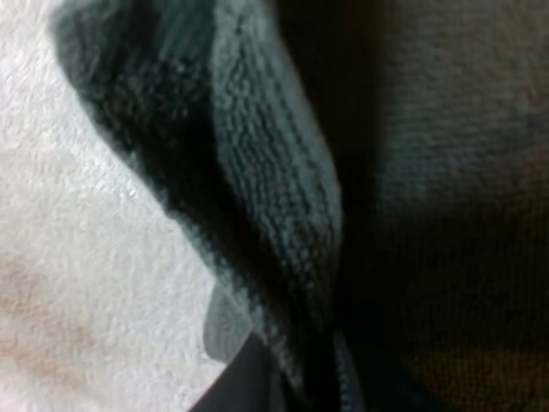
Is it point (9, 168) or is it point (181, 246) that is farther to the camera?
point (9, 168)

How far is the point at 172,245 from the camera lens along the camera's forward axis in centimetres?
24.1

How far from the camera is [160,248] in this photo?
0.246 meters

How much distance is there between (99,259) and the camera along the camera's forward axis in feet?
0.894

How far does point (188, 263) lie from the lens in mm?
237

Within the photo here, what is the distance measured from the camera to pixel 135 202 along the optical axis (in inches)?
9.86

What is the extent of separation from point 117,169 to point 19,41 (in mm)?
98

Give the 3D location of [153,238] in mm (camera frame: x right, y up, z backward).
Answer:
(-60, -11, -248)

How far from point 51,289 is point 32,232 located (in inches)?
1.37

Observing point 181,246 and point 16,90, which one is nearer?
point 181,246

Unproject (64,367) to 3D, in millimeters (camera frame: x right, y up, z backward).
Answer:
(-125, -89, -306)

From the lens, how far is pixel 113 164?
10.05 inches

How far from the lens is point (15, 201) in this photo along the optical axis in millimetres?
308

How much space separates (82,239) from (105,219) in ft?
0.076

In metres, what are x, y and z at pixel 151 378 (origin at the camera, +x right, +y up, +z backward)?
(-0.065, -0.082, -0.264)

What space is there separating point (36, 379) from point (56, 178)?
133mm

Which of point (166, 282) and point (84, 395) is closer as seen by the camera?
point (166, 282)

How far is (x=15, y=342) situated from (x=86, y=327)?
78 mm

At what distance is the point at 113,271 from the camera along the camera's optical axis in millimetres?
268

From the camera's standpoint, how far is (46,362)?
31.6 centimetres

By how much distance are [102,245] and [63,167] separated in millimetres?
47
